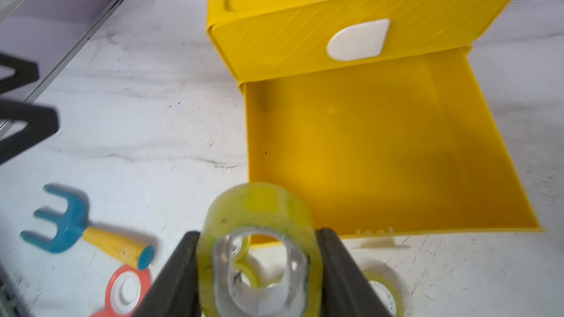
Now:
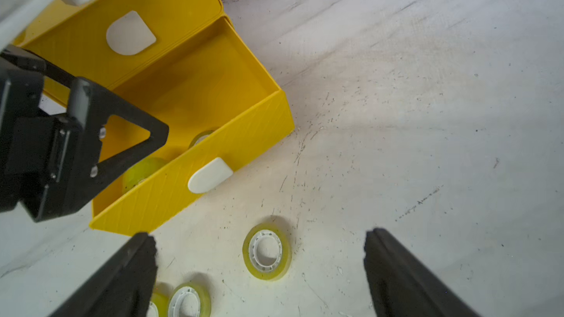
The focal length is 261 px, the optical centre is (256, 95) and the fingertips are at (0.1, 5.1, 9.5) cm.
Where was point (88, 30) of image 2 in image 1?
[317, 21]
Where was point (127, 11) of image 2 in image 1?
[381, 17]
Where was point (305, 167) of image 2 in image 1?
[441, 236]
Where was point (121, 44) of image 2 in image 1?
[341, 48]
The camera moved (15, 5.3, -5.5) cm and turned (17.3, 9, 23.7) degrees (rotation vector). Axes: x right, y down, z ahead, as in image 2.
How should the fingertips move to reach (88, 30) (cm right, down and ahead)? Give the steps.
Match in image 1: (317, 21)
Lens distortion: small
With the camera's turn undone = (317, 21) rotated by (-17.3, -9, -23.7) degrees = (257, 91)
Parallax in x = 257 - 88 = 169 px
Pixels from centre = 257 - 256 = 1 px
Depth = (focal length * move right - pixels from centre * move ahead) / parallax = (261 * 15 - 1 * (-5.5)) / 169 = (3915 - (-5.5)) / 169 = 3920.5 / 169 = 23.2 cm
Right of the camera: about -15.0 cm
Down from the camera: about -5.4 cm
Offset = (right, down, depth) - fingertips = (-15.0, -5.4, 23.2) - (0.1, 5.1, 9.5) = (-15.1, -10.5, 13.7) cm
Between the fingers? no
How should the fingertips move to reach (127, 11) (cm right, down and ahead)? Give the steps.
Match in image 1: (381, 17)
Lens distortion: small
With the camera's turn undone = (381, 17) rotated by (-17.3, -9, -23.7) degrees = (307, 67)
Parallax in x = 307 - 127 = 180 px
Pixels from centre = 307 - 256 = 51 px
Depth = (focal length * move right - pixels from centre * move ahead) / parallax = (261 * 15 - 51 * (-5.5)) / 180 = (3915 - (-280.5)) / 180 = 4195.5 / 180 = 23.3 cm
Right of the camera: about -11.5 cm
Down from the camera: about -7.0 cm
Offset = (right, down, depth) - fingertips = (-11.5, -7.0, 23.3) - (0.1, 5.1, 9.5) = (-11.6, -12.1, 13.8) cm
Between the fingers? no
